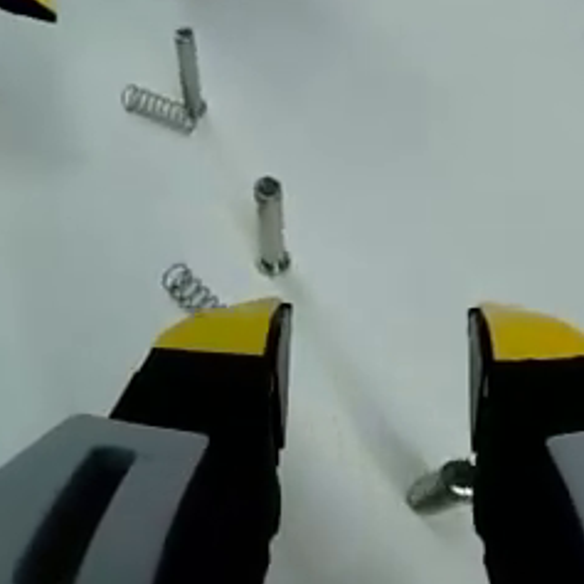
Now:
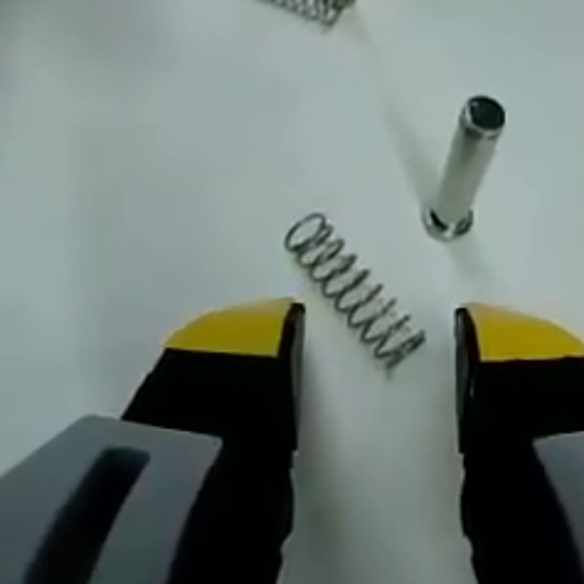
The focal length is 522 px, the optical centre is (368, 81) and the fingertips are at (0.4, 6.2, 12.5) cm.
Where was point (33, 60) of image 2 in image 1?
out of view
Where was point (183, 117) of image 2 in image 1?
[91, 204]
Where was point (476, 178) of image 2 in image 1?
[278, 232]
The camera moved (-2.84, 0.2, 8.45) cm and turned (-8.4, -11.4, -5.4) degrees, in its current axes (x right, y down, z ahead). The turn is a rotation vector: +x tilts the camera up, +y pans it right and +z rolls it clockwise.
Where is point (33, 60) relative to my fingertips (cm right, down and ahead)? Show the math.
Match in image 1: out of view, so can't triangulate
Depth ≈ 21.3 cm
Right of the camera ≈ -16.1 cm
Down from the camera ≈ -1.0 cm
Offset = (right, down, depth) - fingertips = (-16.1, -1.0, 21.3) - (0.4, 6.2, 12.5) = (-16.5, -7.2, 8.8) cm
Would closing now pinch that exact spot? no
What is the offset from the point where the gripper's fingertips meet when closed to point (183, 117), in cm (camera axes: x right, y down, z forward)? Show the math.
Match in image 1: (91, 204)
Lens distortion: too large to triangulate
Depth ≈ 19.5 cm
Right of the camera ≈ -7.2 cm
Down from the camera ≈ 1.4 cm
Offset = (right, down, depth) - fingertips = (-7.2, 1.4, 19.5) - (0.4, 6.2, 12.5) = (-7.6, -4.8, 7.0) cm
Would closing now pinch that exact spot? no
